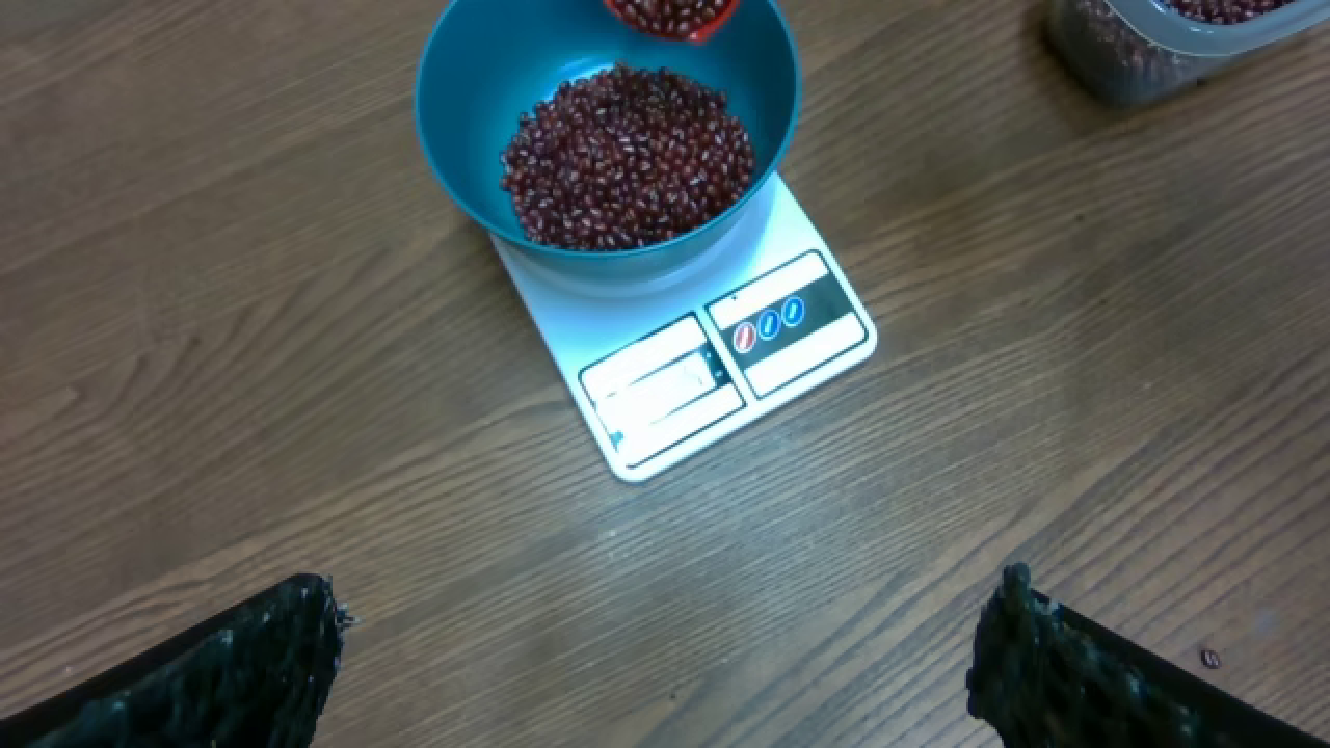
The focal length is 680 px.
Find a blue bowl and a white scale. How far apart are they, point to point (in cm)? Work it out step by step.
Blue bowl: at (510, 48), depth ≈ 33.6 cm
White scale: at (690, 345), depth ≈ 34.4 cm
Difference in the image plane ≈ 17.4 cm
Depth difference = 34.4 - 33.6 = 0.8 cm
Straight-line distance = sqrt(difference in the image plane^2 + depth difference^2) = sqrt(17.4^2 + 0.8^2) = 17.4 cm
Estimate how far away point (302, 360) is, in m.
0.37
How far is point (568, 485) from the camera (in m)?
0.35
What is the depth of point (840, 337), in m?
0.35
